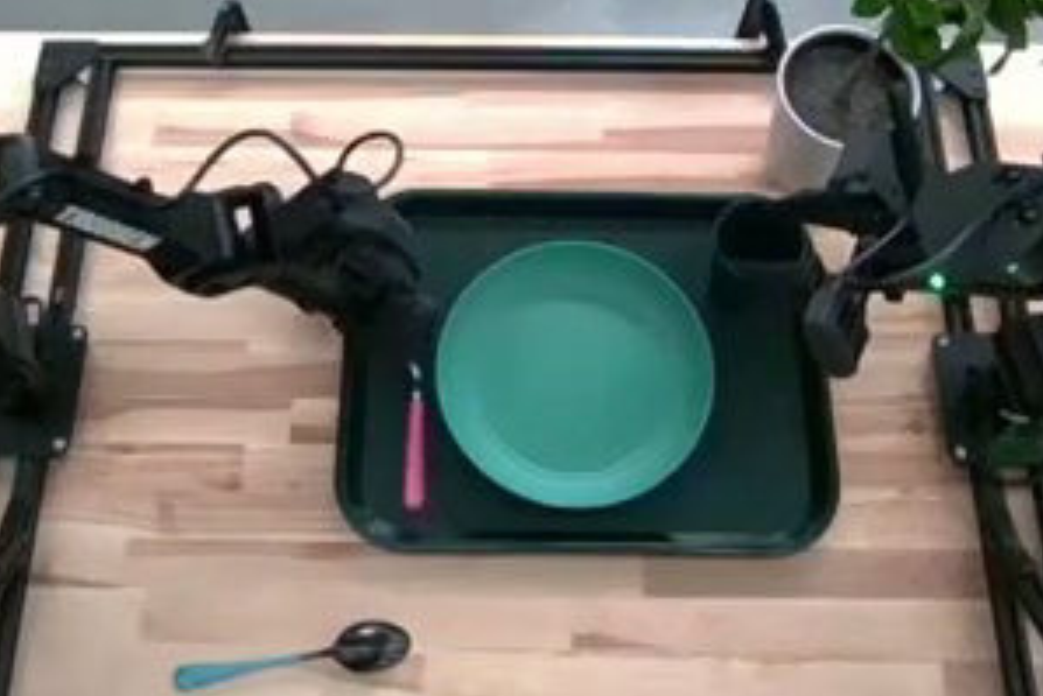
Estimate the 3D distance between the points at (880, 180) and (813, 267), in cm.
7.3
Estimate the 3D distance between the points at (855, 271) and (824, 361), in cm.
6.6
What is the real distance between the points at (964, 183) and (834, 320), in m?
0.113
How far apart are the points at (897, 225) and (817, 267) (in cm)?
7.3
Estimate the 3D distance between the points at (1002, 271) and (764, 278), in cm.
18.2
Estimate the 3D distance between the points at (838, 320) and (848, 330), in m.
0.011
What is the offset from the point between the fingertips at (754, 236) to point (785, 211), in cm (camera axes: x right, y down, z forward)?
2.4, -1.7, 0.7
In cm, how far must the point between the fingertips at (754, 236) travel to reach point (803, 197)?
4.2
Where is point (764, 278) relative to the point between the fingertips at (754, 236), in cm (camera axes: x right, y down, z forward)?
-0.1, 2.8, -3.2
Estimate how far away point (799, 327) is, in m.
0.668
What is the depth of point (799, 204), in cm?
77.3
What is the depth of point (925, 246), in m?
0.663
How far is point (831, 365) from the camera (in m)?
0.681
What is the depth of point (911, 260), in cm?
67.8
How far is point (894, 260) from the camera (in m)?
0.686
